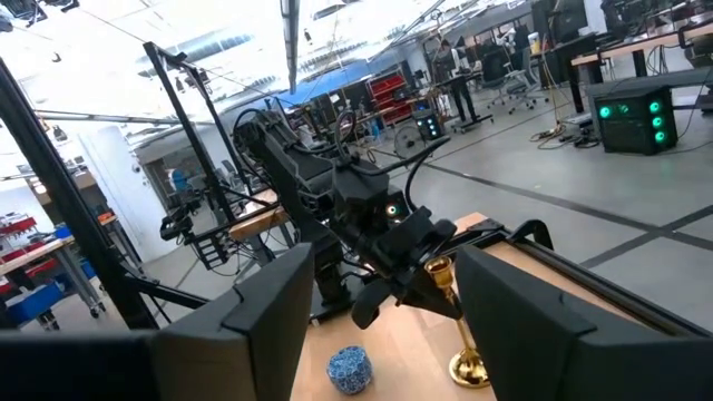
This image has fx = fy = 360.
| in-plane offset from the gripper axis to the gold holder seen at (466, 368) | Right: 5.2 inches; down: 12.4 inches. |
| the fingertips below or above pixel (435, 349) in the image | Above. |
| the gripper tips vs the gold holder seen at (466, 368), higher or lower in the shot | Higher. |
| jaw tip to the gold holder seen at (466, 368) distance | 17.0 inches. |
